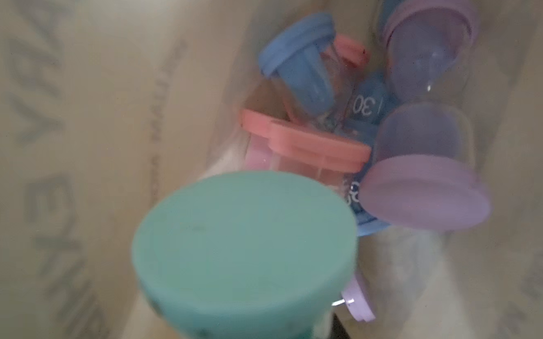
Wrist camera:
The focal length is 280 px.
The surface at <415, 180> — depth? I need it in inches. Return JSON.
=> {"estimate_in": 4}
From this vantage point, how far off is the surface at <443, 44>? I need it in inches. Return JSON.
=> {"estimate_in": 5}
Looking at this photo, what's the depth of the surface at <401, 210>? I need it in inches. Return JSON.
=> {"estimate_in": 4}
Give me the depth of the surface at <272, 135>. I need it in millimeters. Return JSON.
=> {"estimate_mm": 112}
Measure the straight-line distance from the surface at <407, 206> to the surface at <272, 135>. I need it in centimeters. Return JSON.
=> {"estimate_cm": 6}
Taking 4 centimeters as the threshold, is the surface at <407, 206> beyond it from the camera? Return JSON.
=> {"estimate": true}
